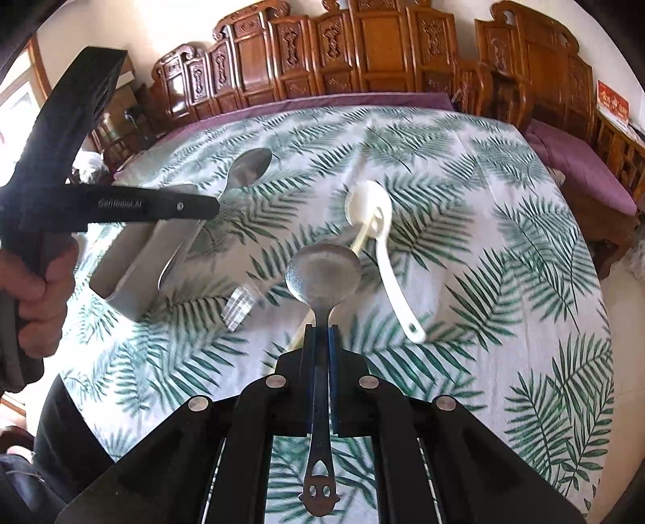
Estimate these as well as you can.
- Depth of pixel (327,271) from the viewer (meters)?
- 0.139 meters
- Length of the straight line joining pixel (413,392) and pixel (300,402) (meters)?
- 0.125 meters
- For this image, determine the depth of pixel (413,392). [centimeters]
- 16.0 centimeters
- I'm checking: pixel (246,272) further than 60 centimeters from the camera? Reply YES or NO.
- NO
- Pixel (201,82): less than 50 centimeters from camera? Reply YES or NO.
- NO
